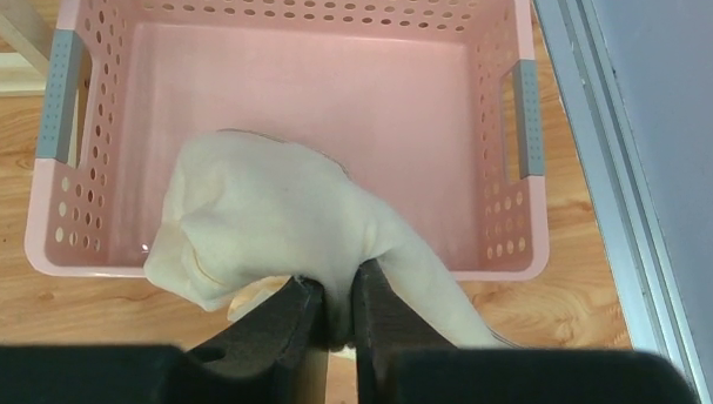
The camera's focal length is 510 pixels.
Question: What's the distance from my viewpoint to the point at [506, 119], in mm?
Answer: 358 millimetres

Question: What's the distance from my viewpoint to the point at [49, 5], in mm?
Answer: 385 millimetres

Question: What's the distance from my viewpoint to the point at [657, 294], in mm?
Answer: 418 millimetres

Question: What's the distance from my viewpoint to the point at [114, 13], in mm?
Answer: 349 millimetres

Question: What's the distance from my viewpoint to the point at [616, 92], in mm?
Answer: 467 millimetres

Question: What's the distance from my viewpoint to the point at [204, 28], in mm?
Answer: 393 millimetres

